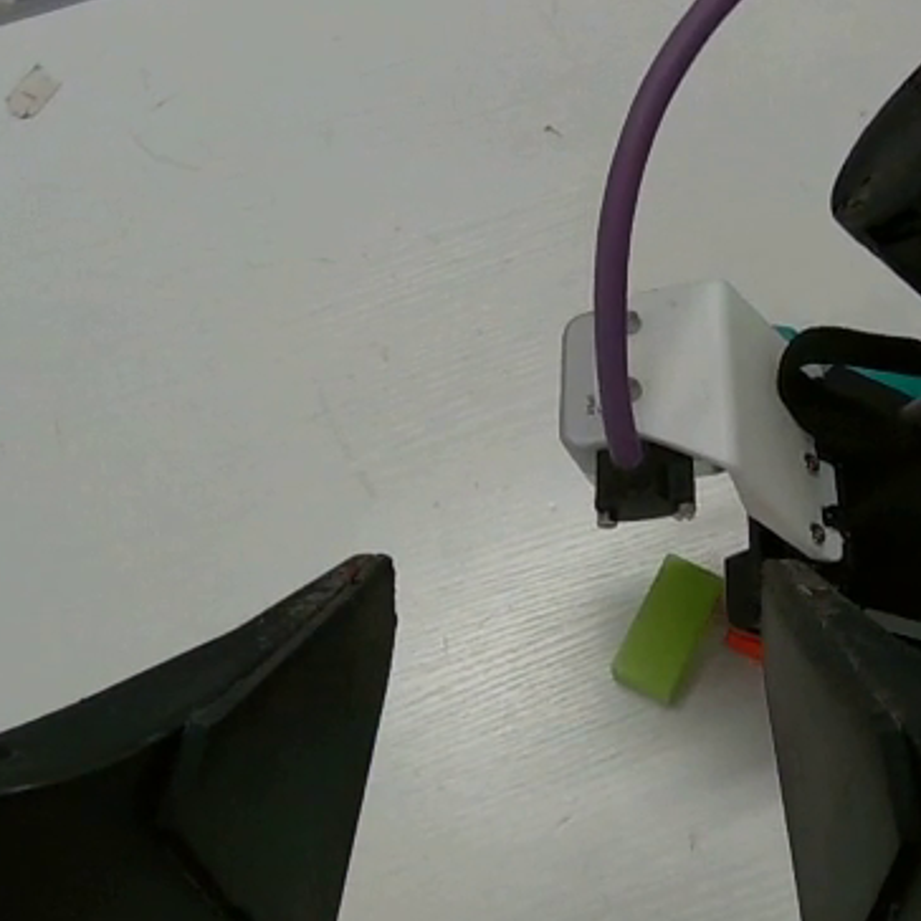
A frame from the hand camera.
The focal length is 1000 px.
With the gripper as reference, the lime green block at (654, 664) sits to the right.
Looking down the gripper's axis, the fingertips are behind the lime green block at (654, 664) by 0.096 meters.
